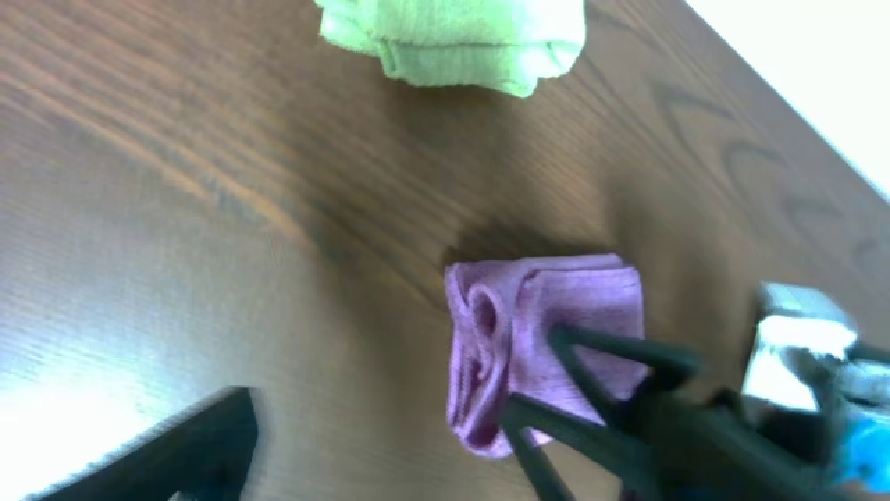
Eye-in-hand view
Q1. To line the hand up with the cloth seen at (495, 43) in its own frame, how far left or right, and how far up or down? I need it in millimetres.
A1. right 28, then up 65

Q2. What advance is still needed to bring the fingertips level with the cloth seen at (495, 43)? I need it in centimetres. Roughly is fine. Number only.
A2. 23

